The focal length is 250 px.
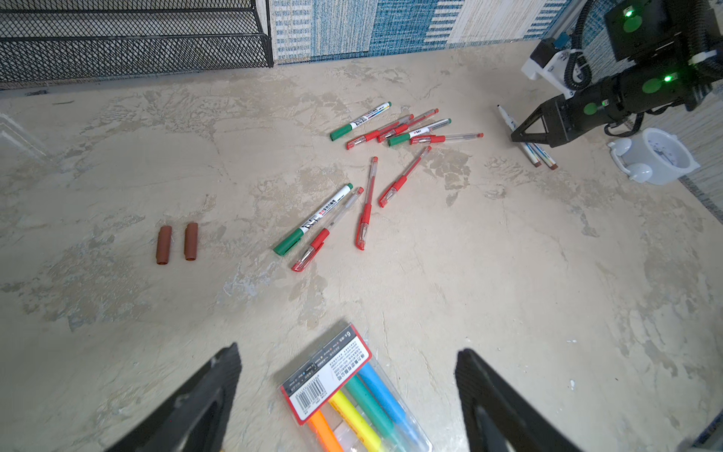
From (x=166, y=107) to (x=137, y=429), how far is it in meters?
0.45

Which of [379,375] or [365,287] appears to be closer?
[379,375]

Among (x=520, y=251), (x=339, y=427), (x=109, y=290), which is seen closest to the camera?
(x=339, y=427)

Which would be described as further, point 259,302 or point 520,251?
point 520,251

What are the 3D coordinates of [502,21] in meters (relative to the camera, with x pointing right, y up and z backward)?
(0.377, 0.446, -0.612)

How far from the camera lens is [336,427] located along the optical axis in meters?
0.25

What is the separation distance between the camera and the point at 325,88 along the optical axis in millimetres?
462

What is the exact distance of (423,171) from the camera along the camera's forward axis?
41.8 cm

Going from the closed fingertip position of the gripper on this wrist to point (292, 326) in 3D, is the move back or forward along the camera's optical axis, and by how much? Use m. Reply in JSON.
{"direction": "forward", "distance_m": 0.194}

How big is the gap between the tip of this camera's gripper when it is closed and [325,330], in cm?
21.1

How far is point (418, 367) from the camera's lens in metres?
0.29

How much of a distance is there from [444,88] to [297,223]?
0.41 m

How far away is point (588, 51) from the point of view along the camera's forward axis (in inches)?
25.61

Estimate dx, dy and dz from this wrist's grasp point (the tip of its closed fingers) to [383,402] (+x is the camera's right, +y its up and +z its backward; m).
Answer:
(0.038, -0.126, -0.165)

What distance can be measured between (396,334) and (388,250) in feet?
0.33

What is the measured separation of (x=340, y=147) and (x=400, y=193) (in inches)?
4.68

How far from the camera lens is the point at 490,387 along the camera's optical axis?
79 mm

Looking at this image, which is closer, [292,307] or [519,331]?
[292,307]

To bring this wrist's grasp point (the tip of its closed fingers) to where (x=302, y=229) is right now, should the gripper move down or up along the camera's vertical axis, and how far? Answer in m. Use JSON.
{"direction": "up", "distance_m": 0.037}

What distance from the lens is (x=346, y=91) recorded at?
46.9 cm

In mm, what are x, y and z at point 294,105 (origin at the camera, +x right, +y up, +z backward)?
(-90, 180, -432)

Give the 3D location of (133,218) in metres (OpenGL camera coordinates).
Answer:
(-0.262, -0.001, -0.310)

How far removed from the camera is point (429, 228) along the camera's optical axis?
372 mm

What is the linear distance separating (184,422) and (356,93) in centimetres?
49.0

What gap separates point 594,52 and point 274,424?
0.99 meters

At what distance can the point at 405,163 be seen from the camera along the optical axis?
41.8 centimetres

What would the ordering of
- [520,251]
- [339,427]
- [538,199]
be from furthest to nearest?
[538,199], [520,251], [339,427]
